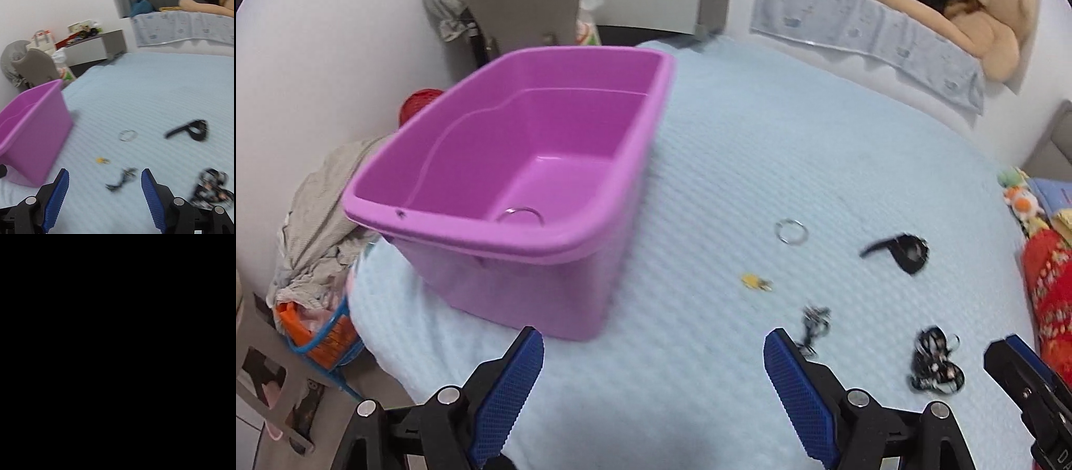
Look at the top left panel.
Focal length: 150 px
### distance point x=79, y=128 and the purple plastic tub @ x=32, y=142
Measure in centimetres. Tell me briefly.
distance from point x=79, y=128 to the purple plastic tub @ x=32, y=142 is roughly 22.1 cm

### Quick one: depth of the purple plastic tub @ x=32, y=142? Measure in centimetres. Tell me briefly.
The purple plastic tub @ x=32, y=142 lies at roughly 32.7 cm from the camera.

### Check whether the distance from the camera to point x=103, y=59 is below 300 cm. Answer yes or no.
Yes

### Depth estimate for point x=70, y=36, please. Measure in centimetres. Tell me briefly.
The z-distance from the camera to point x=70, y=36 is 115.5 cm.

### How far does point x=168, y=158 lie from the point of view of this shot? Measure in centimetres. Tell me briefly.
The z-distance from the camera to point x=168, y=158 is 34.7 cm.

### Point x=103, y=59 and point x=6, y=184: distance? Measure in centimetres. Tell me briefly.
The distance from point x=103, y=59 to point x=6, y=184 is 116.9 cm.

